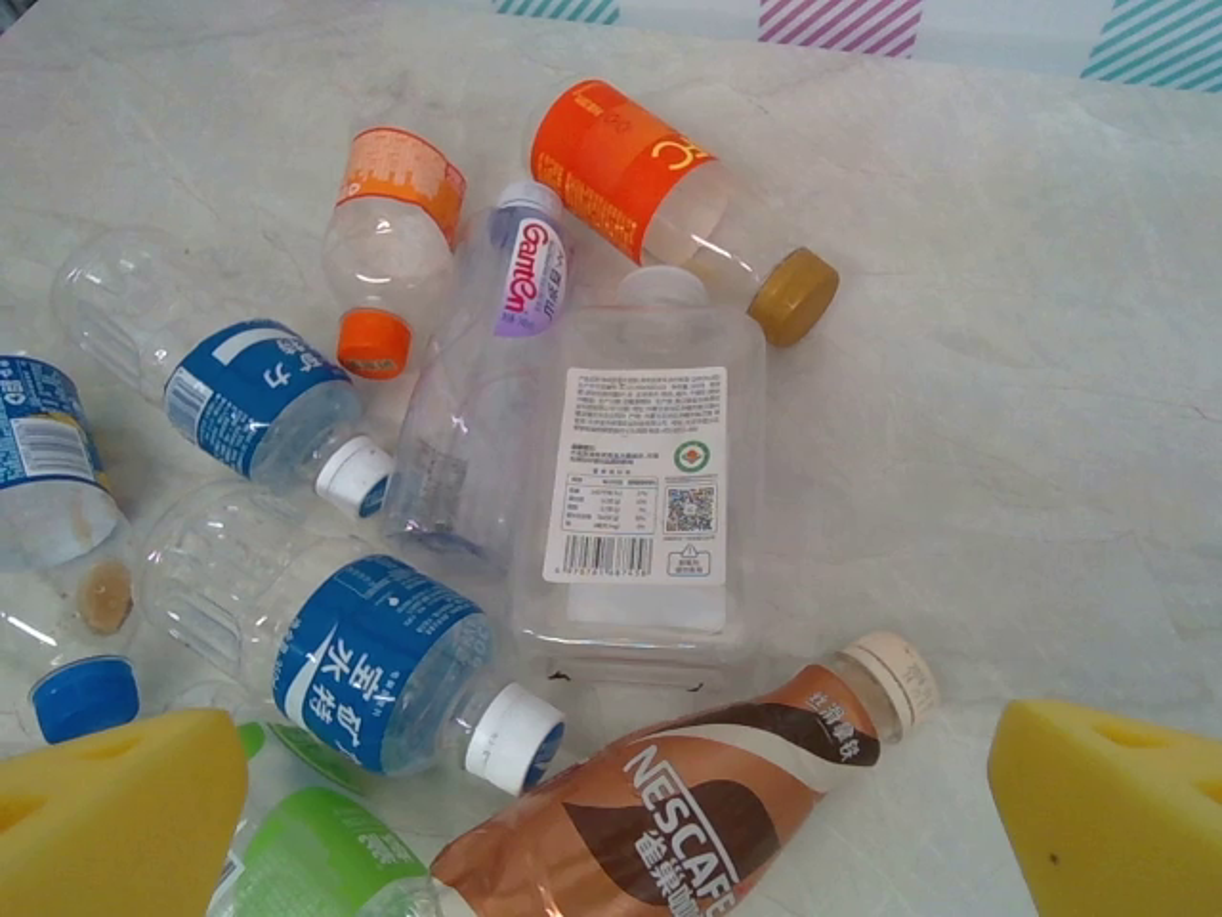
Edge to edge, how wide is the white label at x=638, y=495? Use cm. A rough figure will do. Say it as you would aloud. -> Six centimetres.
From the white label at x=638, y=495, how far is the blue-labelled bottle at x=235, y=381? Use cm. A rough figure will do. Say it as you would aloud. -> Seventeen centimetres.
